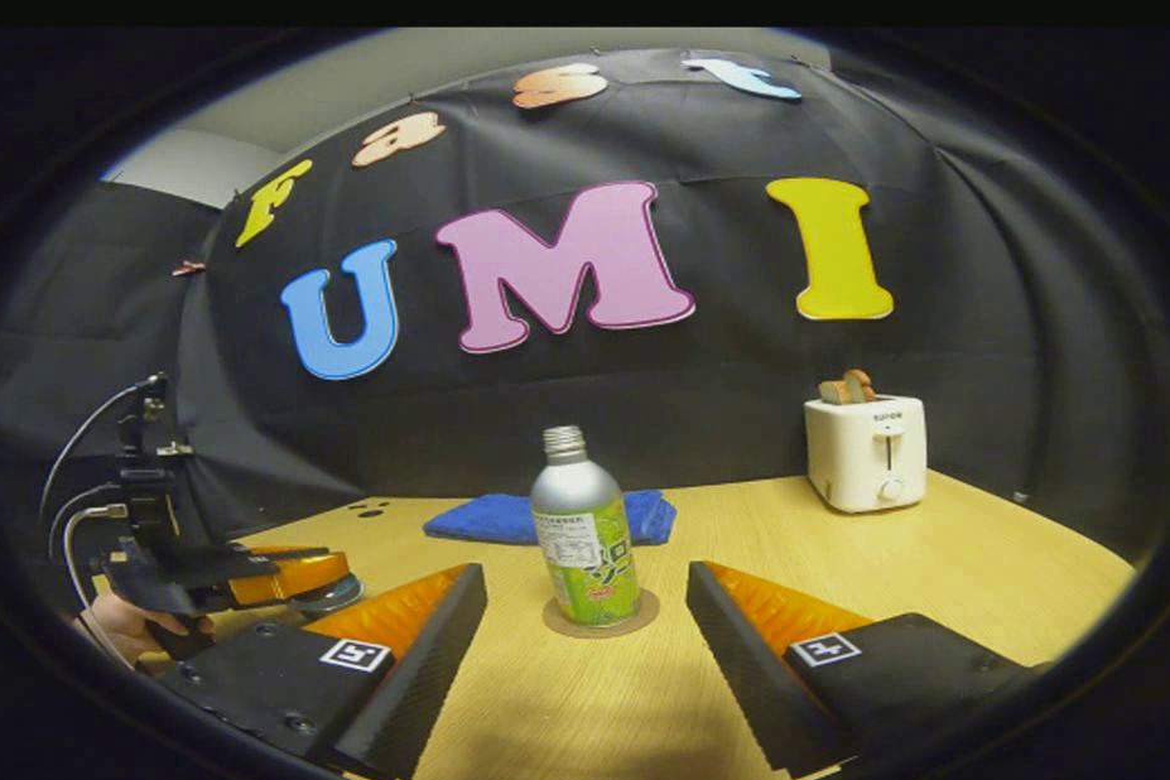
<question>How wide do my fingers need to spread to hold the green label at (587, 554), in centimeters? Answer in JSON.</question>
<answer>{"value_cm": 6.0}</answer>
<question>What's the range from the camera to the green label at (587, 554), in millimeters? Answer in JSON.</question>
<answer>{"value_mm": 259}</answer>
